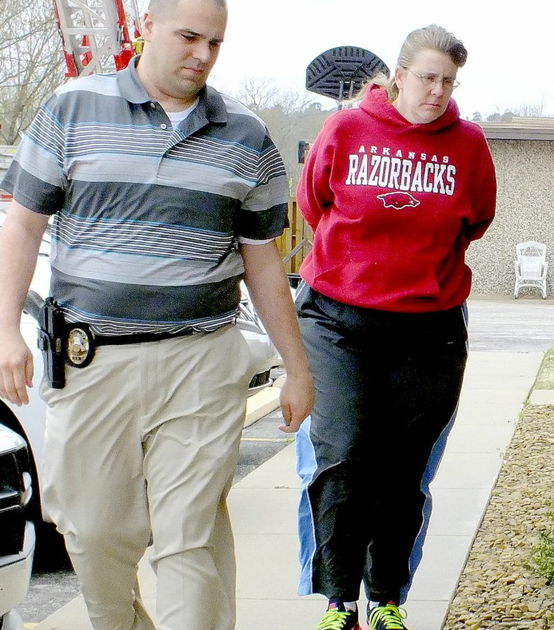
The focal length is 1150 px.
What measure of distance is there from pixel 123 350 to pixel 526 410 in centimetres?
626

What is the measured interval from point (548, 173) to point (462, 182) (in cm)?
2170

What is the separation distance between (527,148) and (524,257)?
8.21 ft

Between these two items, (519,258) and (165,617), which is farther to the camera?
(519,258)

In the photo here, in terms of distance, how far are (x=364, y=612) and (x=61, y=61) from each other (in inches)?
1147

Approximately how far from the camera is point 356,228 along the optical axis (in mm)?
3528

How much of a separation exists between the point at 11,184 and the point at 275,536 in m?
2.86

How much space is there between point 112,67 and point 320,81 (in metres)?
6.61

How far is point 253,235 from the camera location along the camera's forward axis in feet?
9.72

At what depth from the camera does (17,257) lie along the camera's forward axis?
2.79 metres

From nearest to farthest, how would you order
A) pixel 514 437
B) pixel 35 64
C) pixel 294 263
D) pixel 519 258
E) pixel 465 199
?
pixel 465 199, pixel 514 437, pixel 294 263, pixel 519 258, pixel 35 64

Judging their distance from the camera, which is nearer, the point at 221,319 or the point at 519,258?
the point at 221,319

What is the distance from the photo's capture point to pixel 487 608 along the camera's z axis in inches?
163

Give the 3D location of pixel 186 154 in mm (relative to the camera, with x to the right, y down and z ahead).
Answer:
(-218, -387, 2764)

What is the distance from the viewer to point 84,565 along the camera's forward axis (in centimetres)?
288

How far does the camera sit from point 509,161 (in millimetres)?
24536

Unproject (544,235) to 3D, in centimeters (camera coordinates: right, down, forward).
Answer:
(571, -169, 2463)

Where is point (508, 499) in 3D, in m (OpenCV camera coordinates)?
(1.19, 0.95, 5.90)

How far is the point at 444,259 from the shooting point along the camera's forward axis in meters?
3.54

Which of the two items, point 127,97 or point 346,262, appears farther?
point 346,262

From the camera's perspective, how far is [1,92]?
32653 millimetres

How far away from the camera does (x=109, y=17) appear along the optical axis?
55.0 ft

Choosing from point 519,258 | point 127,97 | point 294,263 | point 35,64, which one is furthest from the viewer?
point 35,64
